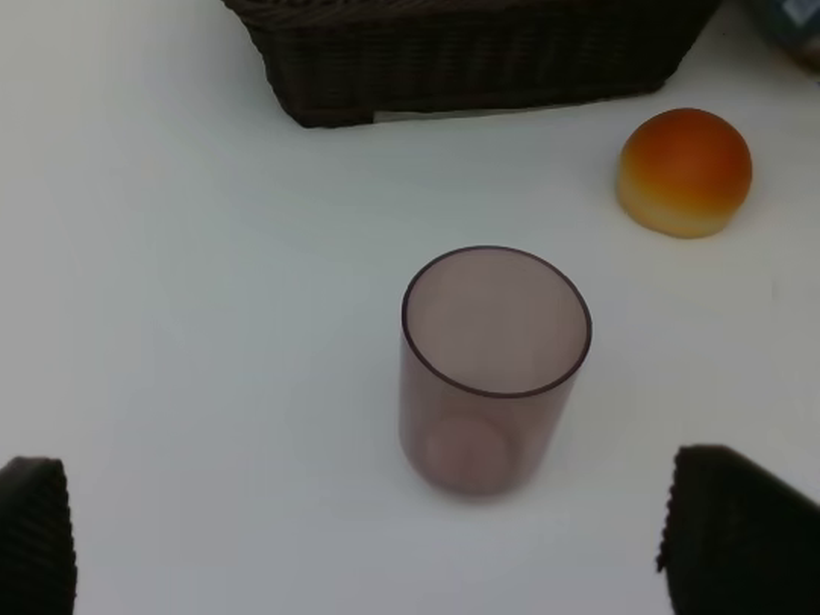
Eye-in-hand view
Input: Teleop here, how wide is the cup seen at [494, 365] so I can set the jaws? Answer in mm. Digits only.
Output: 65
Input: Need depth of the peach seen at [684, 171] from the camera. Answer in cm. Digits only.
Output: 45.7
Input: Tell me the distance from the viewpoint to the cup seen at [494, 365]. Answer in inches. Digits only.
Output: 15.5
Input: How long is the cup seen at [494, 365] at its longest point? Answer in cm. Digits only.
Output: 10.3
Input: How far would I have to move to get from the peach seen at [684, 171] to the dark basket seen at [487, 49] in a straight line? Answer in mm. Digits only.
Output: 120
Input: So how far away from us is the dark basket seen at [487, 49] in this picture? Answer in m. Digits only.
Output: 0.494
